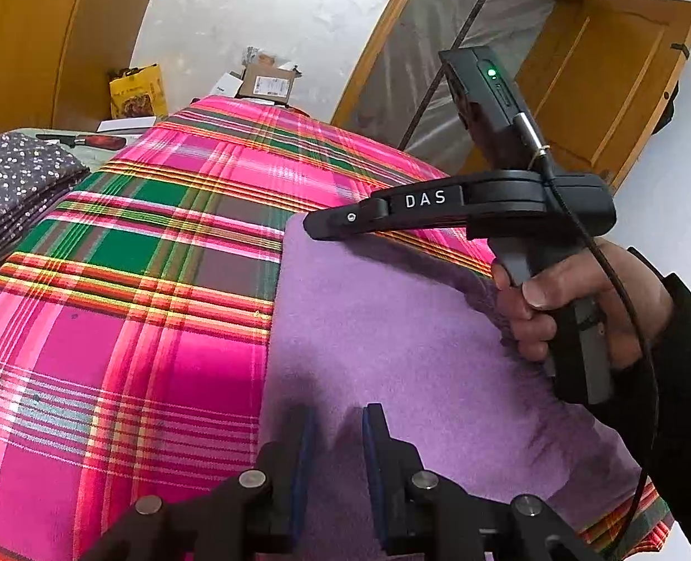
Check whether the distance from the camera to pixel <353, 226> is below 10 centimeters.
no

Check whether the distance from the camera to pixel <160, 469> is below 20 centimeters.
yes

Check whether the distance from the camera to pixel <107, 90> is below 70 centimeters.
no

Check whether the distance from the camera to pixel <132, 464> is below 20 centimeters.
yes

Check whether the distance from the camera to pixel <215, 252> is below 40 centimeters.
yes

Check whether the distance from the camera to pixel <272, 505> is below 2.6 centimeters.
no

